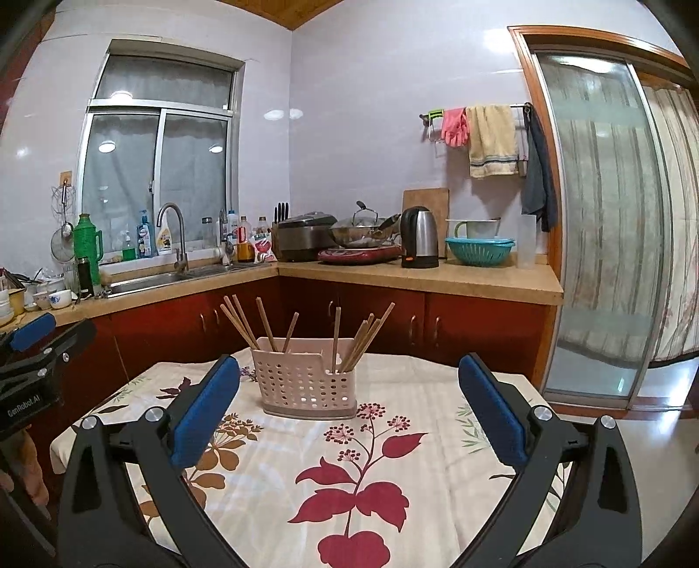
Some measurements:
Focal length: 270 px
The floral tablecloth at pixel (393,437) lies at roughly 40.2 cm from the camera.
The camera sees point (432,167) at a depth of 125.5 cm.
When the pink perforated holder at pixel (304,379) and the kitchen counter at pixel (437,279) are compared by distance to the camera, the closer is the pink perforated holder.
